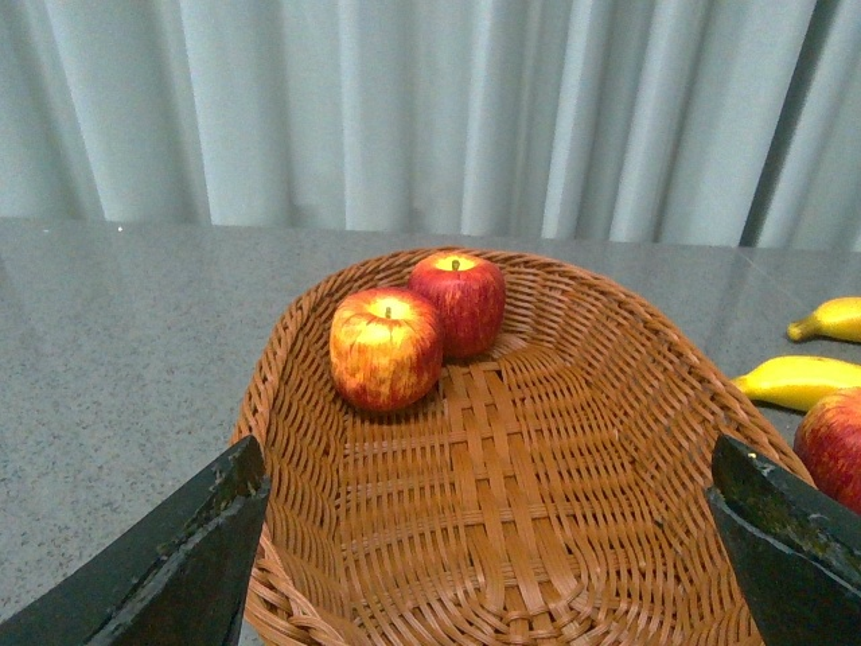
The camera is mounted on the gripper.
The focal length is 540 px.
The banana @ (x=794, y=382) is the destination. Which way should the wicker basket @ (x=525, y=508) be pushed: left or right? right
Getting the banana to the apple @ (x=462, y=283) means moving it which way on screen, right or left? left
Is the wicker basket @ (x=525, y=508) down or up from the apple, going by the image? down
